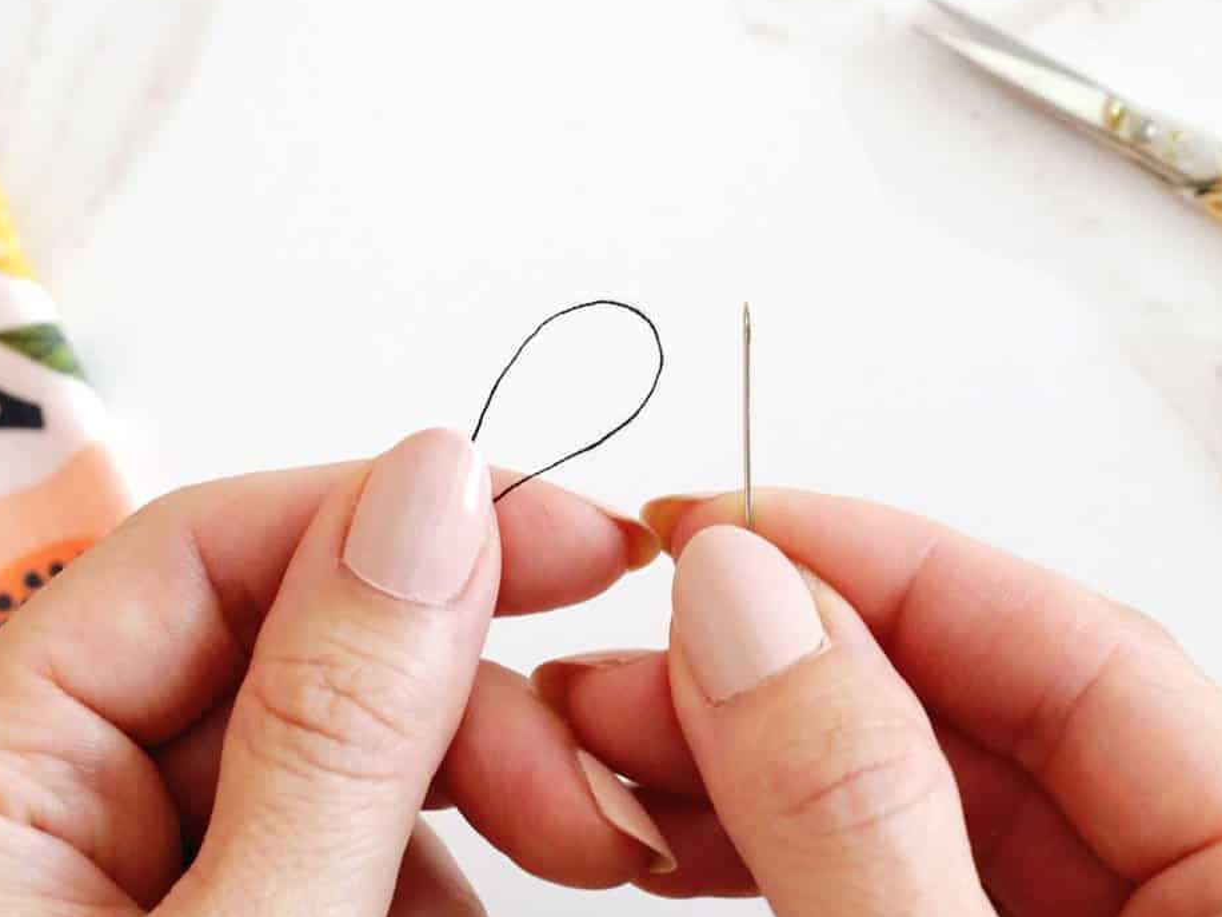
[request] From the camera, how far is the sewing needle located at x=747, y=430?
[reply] 0.323 m
